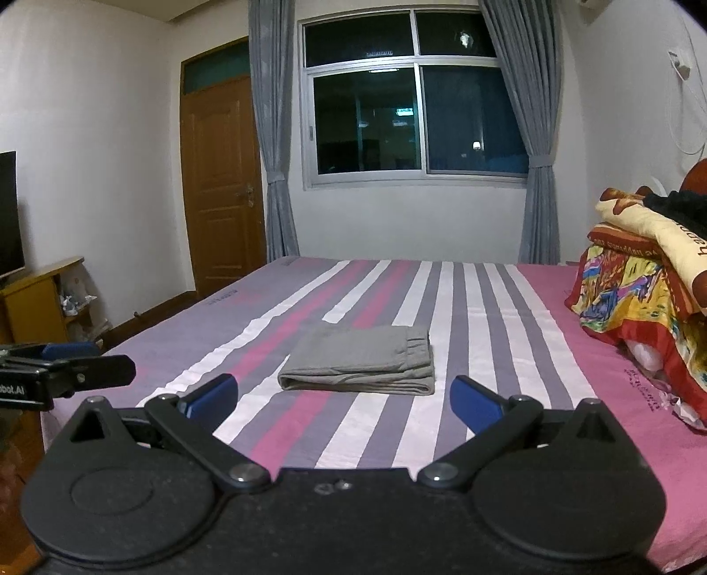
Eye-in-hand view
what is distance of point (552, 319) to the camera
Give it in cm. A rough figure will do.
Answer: Measured from the camera, point (552, 319) is 80 centimetres away.
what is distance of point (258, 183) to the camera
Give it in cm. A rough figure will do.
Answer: Measured from the camera, point (258, 183) is 211 centimetres away.
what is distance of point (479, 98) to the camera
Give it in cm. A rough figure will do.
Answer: Measured from the camera, point (479, 98) is 176 centimetres away.
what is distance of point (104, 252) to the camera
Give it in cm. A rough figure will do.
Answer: Measured from the camera, point (104, 252) is 171 centimetres away.
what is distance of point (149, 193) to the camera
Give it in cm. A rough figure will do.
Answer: Measured from the camera, point (149, 193) is 200 centimetres away.
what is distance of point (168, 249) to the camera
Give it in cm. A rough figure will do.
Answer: Measured from the camera, point (168, 249) is 227 centimetres away.
